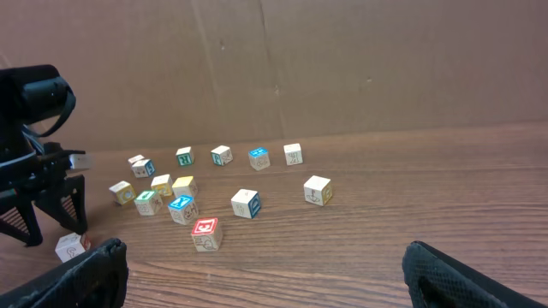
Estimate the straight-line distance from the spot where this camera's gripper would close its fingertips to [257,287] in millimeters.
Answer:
232

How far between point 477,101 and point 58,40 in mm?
973

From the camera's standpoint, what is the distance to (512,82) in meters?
0.494

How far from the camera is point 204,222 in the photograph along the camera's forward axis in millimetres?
367

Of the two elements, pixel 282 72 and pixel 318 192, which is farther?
pixel 282 72

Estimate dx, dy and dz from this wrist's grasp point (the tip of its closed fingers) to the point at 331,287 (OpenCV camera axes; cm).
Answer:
(6.2, 10.2, 18.8)

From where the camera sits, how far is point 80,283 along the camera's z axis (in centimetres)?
7.0

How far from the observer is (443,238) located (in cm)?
31.0

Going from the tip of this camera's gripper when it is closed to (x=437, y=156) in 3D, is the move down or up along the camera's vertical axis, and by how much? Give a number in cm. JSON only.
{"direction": "up", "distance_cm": 2.8}

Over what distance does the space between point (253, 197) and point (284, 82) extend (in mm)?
295

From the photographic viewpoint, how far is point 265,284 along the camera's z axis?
0.986ft

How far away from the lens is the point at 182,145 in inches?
29.38

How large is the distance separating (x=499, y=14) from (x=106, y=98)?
34.67 inches

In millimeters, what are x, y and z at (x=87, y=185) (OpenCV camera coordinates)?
(-411, 72, 616)

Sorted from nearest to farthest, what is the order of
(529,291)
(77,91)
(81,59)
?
(529,291), (81,59), (77,91)

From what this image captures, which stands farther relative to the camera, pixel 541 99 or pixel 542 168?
pixel 541 99

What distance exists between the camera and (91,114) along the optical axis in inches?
31.23

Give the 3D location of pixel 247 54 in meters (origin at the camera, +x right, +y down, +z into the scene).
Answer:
(-0.052, -0.209, 0.587)

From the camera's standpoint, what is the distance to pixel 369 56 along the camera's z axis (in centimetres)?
53.1

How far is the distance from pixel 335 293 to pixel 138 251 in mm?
273

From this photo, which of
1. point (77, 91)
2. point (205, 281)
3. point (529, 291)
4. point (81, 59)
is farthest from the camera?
point (77, 91)

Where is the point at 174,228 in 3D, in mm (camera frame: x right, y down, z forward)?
(-146, 114, 417)

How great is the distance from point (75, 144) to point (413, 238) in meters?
0.969

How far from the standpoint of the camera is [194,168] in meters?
0.588

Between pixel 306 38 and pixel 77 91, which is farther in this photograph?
pixel 77 91

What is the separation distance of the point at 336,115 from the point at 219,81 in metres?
0.272

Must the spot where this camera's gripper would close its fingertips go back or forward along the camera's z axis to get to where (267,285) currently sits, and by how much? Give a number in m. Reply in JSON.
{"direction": "forward", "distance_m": 0.204}
